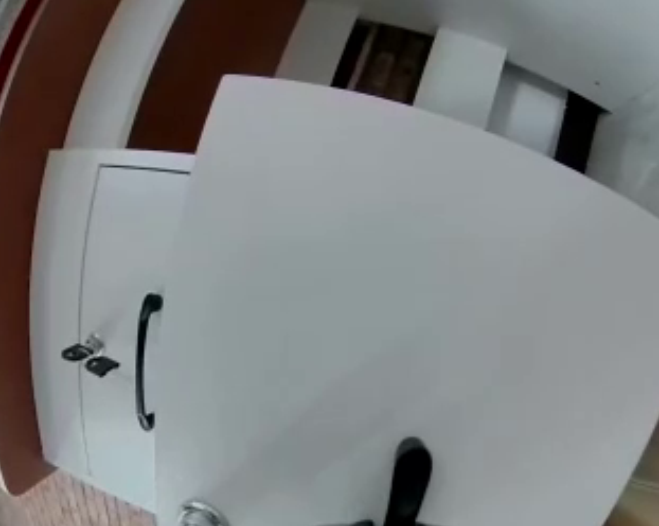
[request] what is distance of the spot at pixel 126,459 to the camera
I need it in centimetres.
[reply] 24.9 cm
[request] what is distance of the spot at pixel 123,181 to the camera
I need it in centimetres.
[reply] 25.5 cm
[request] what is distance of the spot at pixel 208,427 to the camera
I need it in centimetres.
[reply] 10.0 cm
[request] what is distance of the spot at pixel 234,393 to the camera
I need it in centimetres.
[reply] 10.0 cm
